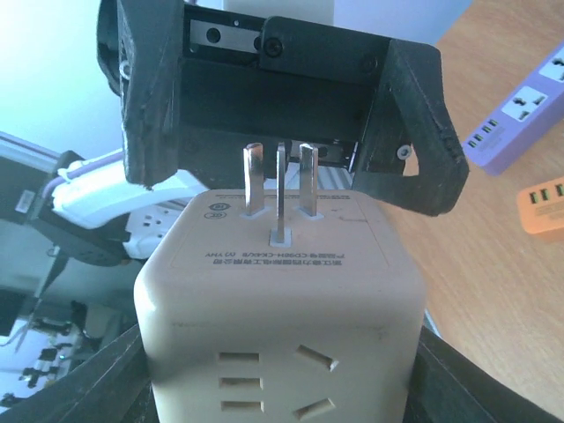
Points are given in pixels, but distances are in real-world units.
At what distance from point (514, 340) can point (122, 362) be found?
38.8cm

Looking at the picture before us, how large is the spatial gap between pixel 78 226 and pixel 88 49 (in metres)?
0.340

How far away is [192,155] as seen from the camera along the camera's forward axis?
0.511ft

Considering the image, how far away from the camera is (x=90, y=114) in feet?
2.061

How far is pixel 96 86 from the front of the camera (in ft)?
1.959

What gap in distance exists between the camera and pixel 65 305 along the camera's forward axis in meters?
2.575

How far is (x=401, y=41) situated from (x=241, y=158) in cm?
8.1

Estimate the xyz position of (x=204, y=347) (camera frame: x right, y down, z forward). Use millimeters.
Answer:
(-14, 26, 64)

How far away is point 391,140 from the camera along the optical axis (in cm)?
14.6

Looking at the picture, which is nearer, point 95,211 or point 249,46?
point 249,46

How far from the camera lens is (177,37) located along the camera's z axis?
0.105m

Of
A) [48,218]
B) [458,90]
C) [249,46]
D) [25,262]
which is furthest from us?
[25,262]

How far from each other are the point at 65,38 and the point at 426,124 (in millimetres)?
631

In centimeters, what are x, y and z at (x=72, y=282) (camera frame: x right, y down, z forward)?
(-153.4, 54.5, 254.9)

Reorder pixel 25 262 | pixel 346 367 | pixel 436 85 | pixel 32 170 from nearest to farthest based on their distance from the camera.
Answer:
pixel 346 367
pixel 436 85
pixel 32 170
pixel 25 262

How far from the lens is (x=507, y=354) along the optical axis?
0.335 metres

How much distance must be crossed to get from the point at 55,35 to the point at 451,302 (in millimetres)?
683

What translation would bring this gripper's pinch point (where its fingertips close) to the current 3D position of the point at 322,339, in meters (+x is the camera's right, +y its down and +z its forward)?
(0.007, -0.010, -0.033)

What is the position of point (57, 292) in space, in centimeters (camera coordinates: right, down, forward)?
(-164.2, 61.6, 254.0)

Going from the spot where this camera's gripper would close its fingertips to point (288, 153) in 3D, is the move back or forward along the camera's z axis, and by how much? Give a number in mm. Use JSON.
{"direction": "forward", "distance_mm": 62}

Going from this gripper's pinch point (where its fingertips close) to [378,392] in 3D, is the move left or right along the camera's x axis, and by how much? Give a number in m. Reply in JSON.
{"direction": "right", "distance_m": 0.019}

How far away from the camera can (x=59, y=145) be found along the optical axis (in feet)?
2.172

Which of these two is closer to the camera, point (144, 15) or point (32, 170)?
point (144, 15)

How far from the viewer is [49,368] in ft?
9.047

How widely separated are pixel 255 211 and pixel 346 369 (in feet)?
0.135

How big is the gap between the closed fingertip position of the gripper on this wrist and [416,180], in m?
0.060

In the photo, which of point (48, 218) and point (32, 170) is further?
point (32, 170)
